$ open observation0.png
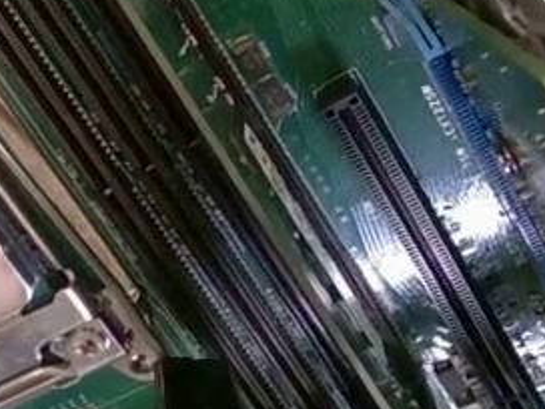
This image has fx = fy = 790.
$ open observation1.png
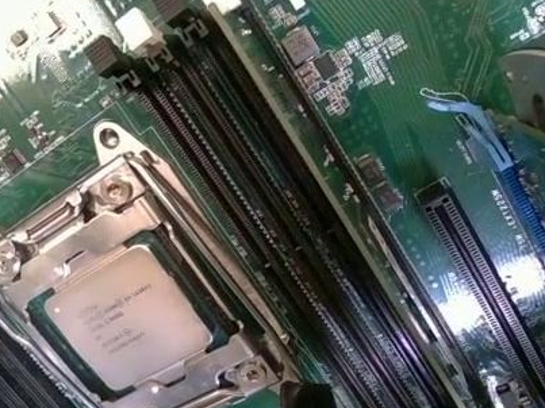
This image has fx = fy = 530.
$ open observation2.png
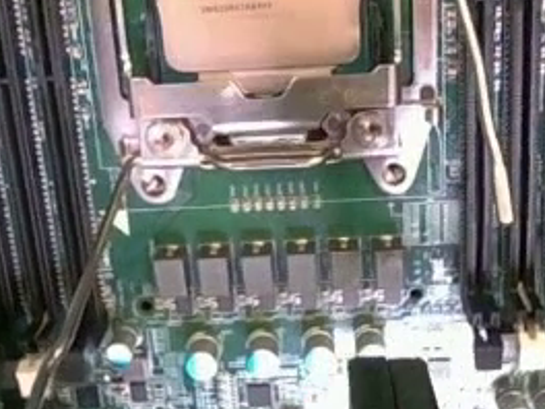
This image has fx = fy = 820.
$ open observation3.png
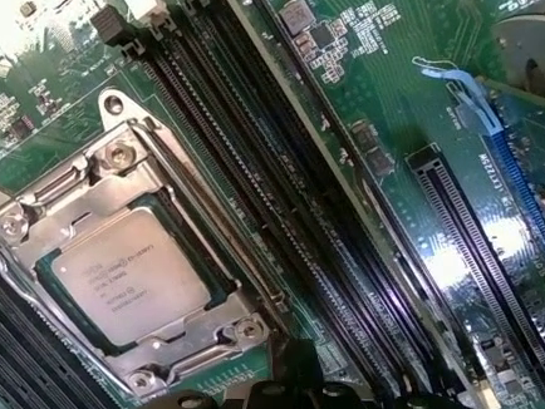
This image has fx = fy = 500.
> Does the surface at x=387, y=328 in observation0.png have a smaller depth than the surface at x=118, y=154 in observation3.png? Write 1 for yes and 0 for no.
0
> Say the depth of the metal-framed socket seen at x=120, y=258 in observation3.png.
approximately 15.4 centimetres
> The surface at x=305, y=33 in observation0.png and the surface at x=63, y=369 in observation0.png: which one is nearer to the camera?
the surface at x=305, y=33 in observation0.png
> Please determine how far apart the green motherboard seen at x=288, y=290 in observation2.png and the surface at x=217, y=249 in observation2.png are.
approximately 2.0 centimetres
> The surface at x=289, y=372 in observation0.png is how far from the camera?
approximately 18.2 centimetres
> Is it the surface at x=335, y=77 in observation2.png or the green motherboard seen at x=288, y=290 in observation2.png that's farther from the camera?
the green motherboard seen at x=288, y=290 in observation2.png
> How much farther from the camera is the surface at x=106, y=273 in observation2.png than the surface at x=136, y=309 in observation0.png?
3.2 centimetres
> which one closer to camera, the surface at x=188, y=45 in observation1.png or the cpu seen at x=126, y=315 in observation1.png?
the surface at x=188, y=45 in observation1.png
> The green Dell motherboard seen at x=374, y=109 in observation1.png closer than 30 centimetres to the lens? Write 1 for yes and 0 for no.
1
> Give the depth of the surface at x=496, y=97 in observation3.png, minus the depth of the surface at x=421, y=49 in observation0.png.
-2.3 centimetres
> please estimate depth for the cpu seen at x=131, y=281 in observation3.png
approximately 15.7 centimetres
